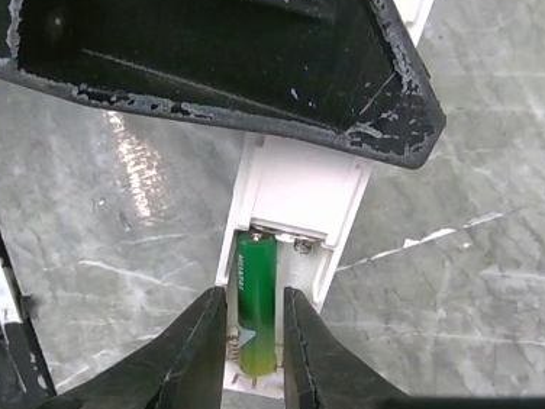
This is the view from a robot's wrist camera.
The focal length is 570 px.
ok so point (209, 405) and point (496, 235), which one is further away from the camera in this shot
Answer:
point (496, 235)
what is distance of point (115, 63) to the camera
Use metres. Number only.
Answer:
0.103
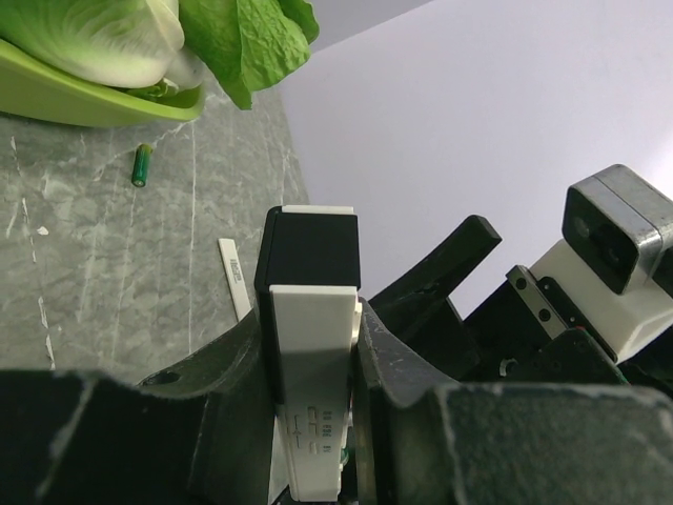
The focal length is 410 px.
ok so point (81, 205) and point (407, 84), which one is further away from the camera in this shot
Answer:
point (407, 84)
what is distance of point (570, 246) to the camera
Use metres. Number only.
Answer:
0.197
